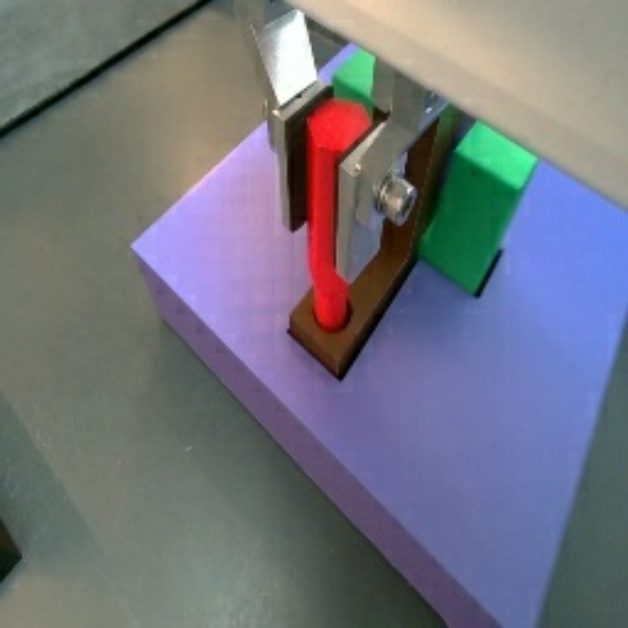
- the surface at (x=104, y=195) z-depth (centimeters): 31.0
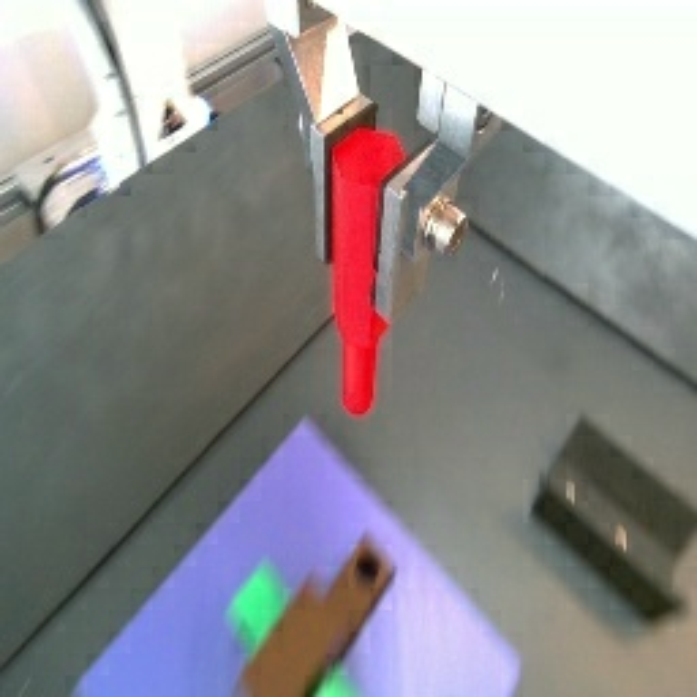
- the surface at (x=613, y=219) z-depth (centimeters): 52.0
